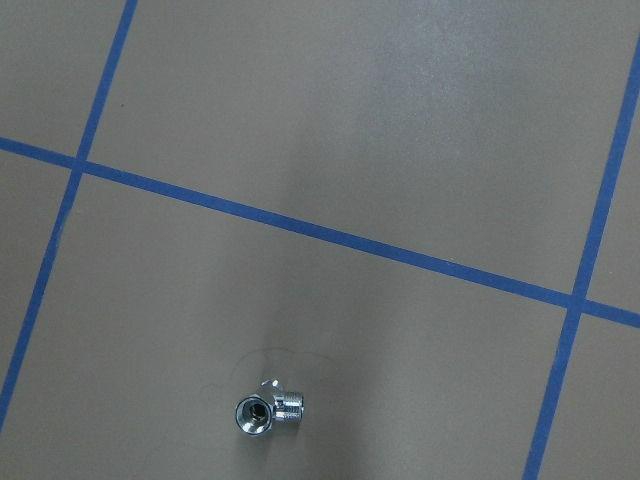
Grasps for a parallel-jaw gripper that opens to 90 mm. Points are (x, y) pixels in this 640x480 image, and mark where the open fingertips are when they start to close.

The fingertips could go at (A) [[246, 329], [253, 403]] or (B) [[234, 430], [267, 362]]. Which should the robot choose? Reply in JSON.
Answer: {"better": "B", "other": "finger_hits_object"}

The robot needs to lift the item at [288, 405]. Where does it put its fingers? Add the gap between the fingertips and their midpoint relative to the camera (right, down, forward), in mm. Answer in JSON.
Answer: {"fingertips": [[272, 368], [274, 436]], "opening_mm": 46, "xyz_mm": [-33, 115, 323]}

